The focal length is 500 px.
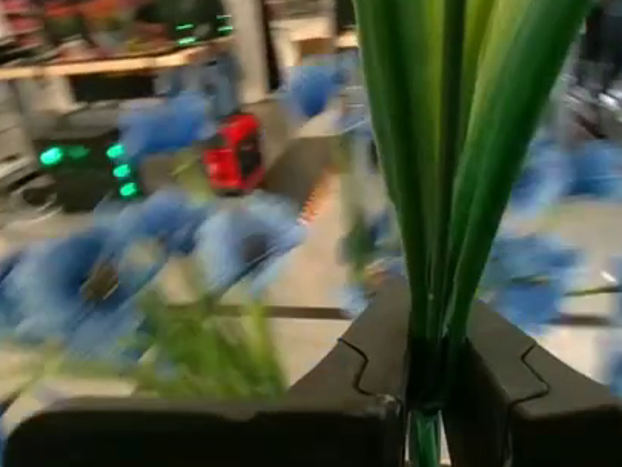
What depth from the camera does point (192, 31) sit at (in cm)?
312.3

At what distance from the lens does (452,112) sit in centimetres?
7.5

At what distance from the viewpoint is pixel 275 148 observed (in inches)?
144.58

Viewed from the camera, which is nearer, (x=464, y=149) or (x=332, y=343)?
(x=464, y=149)

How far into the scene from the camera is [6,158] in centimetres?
358.9

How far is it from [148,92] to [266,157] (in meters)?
0.864

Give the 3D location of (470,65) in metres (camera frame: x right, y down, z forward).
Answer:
(0.024, -0.026, 0.073)

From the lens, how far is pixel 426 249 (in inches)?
3.20

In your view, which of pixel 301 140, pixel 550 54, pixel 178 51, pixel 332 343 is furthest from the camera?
pixel 301 140

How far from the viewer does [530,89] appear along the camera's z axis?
6.7 centimetres

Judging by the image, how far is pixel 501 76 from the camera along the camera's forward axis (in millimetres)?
69

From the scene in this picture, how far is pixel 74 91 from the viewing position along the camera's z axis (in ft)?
10.018

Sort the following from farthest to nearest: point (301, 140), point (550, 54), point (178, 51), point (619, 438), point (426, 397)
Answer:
point (301, 140) → point (178, 51) → point (426, 397) → point (550, 54) → point (619, 438)

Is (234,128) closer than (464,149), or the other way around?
(464,149)

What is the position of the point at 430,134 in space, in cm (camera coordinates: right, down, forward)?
(1.9, -1.5, 7.5)

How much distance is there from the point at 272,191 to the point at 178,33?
1137mm

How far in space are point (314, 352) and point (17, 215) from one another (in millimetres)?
2210

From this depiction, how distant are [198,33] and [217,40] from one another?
0.553 ft

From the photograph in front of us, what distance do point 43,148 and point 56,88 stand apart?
0.376m

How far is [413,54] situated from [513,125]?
0.059ft

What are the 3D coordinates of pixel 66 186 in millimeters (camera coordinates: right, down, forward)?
(-1367, -267, 2970)

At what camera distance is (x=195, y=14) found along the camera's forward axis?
312.9 centimetres

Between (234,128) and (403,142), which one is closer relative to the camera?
(403,142)
